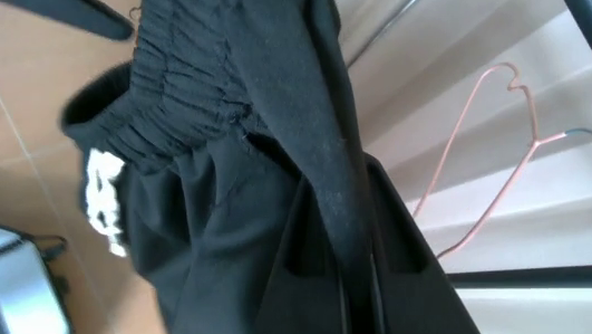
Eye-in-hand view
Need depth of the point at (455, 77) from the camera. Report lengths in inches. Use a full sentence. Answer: Looking through the camera, the point at (455, 77) is about 29.0 inches away.
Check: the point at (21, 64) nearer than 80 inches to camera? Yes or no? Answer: yes
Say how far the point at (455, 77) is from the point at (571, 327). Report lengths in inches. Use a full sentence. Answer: The straight-line distance between the point at (455, 77) and the point at (571, 327) is 23.2 inches.
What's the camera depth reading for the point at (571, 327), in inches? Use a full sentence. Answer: Looking through the camera, the point at (571, 327) is about 28.4 inches away.
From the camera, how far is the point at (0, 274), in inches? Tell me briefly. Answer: The camera depth at the point at (0, 274) is 32.0 inches.
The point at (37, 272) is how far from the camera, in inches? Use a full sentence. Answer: The camera sees the point at (37, 272) at a depth of 32.9 inches.
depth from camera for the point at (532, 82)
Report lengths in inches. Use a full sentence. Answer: In this image, the depth of the point at (532, 82) is roughly 24.3 inches.
